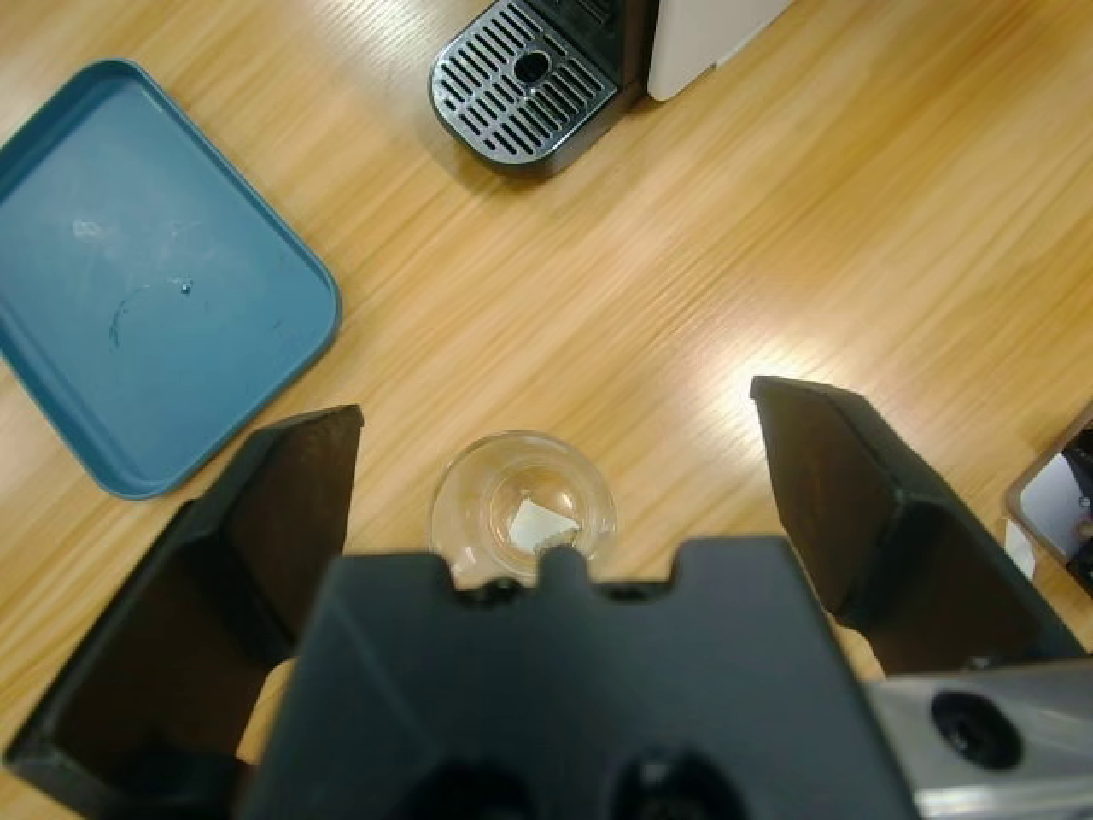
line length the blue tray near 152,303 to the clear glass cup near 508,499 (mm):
230
